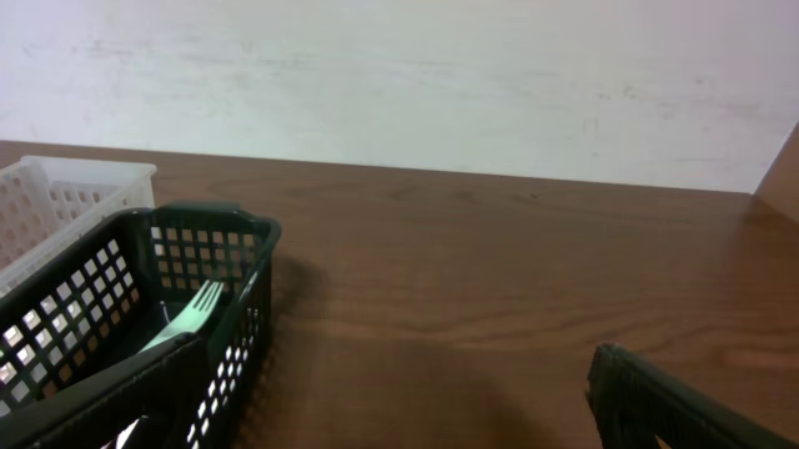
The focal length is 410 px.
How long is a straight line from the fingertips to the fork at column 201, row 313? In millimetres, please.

About 263 mm.

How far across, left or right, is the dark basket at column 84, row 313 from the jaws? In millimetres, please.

Left: 207 mm.

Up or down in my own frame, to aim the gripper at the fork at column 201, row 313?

Down.

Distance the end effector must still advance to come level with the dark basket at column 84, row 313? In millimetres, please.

About 143 mm.

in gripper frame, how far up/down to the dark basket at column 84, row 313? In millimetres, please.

Down: 94 mm.

